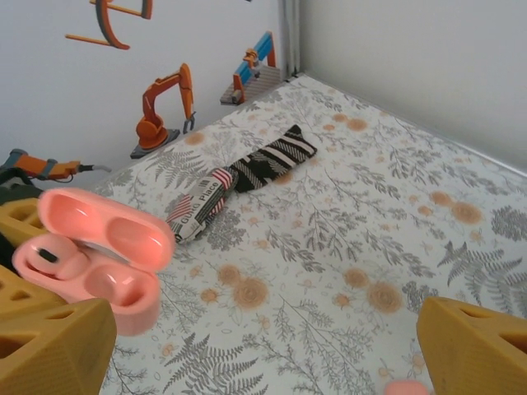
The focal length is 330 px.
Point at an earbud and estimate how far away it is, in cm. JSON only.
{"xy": [53, 254], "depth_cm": 12.8}
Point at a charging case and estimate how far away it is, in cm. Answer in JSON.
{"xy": [77, 214], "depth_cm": 13.6}
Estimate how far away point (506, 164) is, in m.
0.541
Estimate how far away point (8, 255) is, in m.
0.173
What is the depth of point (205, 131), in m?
0.688
